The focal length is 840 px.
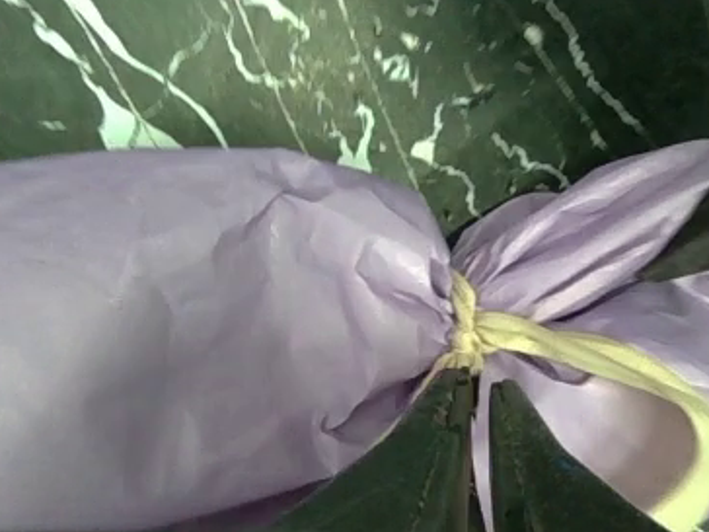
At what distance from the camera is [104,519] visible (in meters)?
0.15

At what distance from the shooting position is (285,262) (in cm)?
16.4

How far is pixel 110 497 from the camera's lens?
0.15 meters

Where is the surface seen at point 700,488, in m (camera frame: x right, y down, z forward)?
(0.072, 0.047, 0.166)

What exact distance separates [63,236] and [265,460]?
5.4 centimetres

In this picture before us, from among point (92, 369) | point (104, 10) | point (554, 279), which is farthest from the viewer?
point (104, 10)

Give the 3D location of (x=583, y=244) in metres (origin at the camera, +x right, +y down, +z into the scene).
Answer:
(0.048, -0.005, 0.170)

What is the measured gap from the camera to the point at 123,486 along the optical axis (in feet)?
0.50

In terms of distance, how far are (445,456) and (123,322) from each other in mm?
72

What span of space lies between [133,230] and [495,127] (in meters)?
0.09

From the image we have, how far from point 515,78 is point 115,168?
97mm

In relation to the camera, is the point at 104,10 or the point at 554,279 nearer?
the point at 554,279

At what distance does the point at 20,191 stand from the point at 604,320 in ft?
0.39

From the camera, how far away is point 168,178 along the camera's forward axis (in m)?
0.17

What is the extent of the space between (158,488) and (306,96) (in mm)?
96

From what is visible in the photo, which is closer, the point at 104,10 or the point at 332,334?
the point at 332,334

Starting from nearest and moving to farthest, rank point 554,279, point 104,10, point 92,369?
1. point 92,369
2. point 554,279
3. point 104,10

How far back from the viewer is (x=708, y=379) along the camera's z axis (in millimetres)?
174

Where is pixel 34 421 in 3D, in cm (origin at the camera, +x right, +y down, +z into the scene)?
(-5.2, 2.6, 14.6)

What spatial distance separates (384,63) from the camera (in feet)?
0.67

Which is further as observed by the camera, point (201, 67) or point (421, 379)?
point (201, 67)

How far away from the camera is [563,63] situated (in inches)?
8.20

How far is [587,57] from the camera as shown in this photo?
0.21 m
